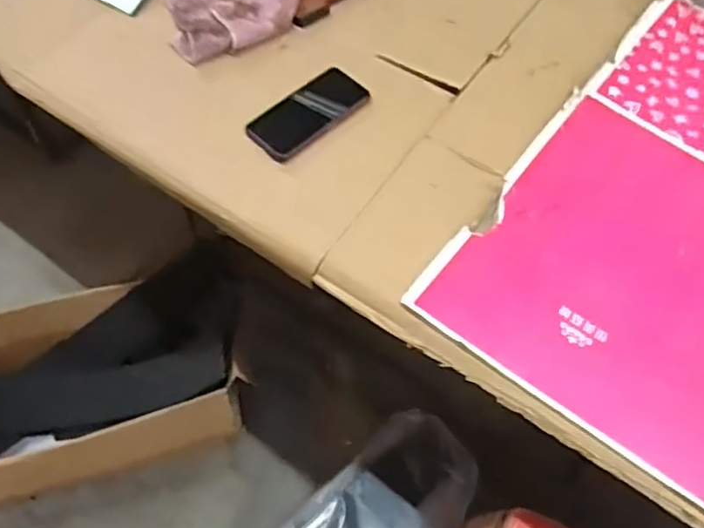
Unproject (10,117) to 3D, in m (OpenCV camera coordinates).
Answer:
(-0.926, -0.392, 1.811)

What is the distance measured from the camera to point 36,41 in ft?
3.173

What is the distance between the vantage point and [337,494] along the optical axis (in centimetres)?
107.7

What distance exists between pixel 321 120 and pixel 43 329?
0.720m

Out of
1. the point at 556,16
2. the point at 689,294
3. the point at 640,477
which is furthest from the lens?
the point at 556,16

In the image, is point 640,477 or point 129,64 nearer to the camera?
point 640,477

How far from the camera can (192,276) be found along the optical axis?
1315 millimetres

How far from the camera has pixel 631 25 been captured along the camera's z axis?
3.231 feet

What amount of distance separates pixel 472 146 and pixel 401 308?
25.7 cm

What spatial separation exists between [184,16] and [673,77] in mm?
700

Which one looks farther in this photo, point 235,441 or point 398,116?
point 235,441

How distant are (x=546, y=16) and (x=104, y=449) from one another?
0.980 m

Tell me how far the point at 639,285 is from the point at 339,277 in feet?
1.183

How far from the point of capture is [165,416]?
3.555ft

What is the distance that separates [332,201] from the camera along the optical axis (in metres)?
0.858

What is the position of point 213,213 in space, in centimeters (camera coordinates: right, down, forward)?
(-17.5, -6.1, 83.2)

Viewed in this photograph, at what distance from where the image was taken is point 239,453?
4.362 ft

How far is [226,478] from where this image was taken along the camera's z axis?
1.329 metres

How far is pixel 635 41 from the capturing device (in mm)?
972

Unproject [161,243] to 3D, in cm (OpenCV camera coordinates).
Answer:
(-49.8, -4.9, 171.8)

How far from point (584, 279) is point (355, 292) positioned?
0.280 meters

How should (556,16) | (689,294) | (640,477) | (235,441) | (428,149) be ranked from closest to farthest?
1. (640,477)
2. (689,294)
3. (428,149)
4. (556,16)
5. (235,441)
